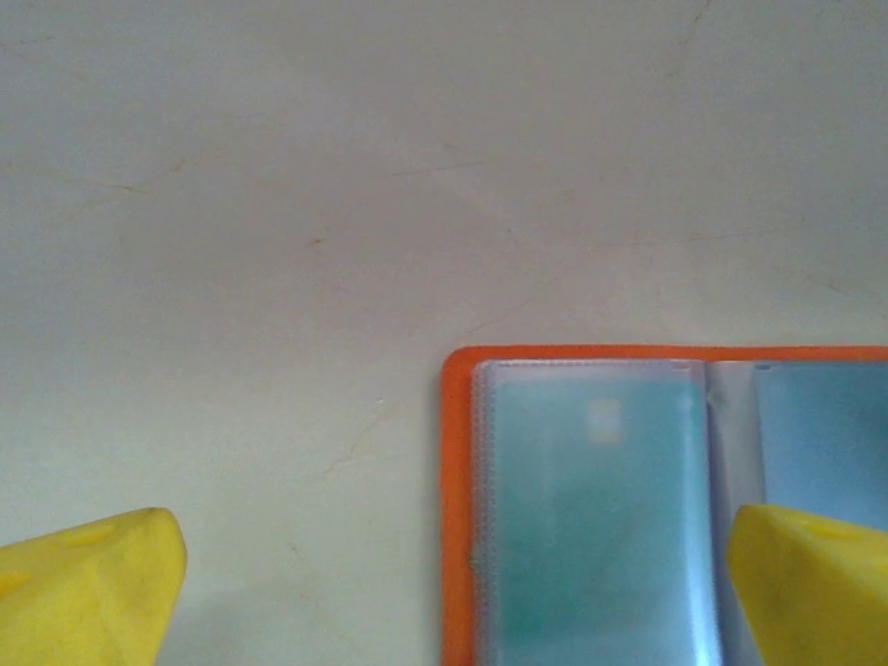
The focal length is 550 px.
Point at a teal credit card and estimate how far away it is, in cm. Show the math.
Position in the image: (593, 540)
Endpoints: (476, 514), (709, 512)
Span in the image = √((709 − 476)² + (514 − 512)²) = 233 px
Physical span ≈ 5.8 cm
Distance = focal length × physical span ÷ span in the image = 550 × 5.8 ÷ 233 = 13.7 cm
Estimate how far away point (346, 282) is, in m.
0.14
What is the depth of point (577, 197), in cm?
15.4
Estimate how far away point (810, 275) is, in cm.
15.9
